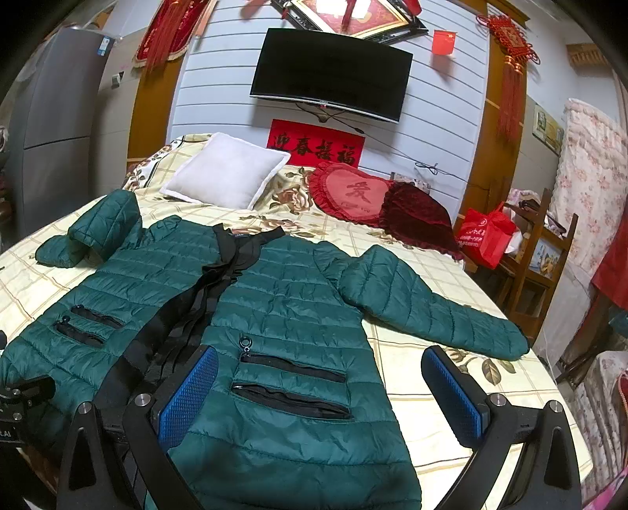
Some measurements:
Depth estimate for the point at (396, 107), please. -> About 877 mm
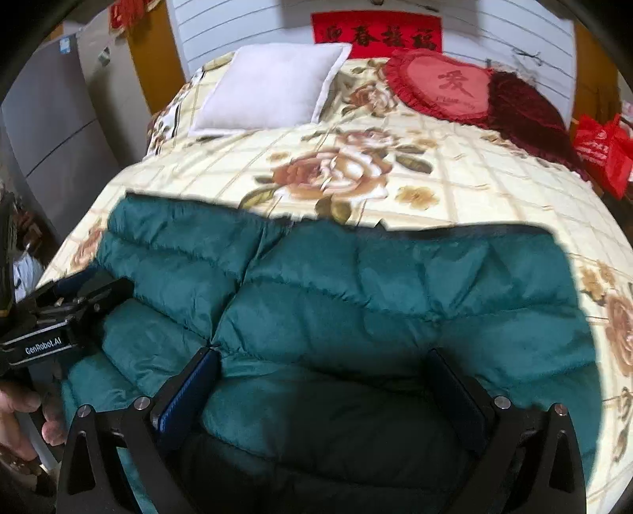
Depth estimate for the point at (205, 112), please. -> About 541 mm
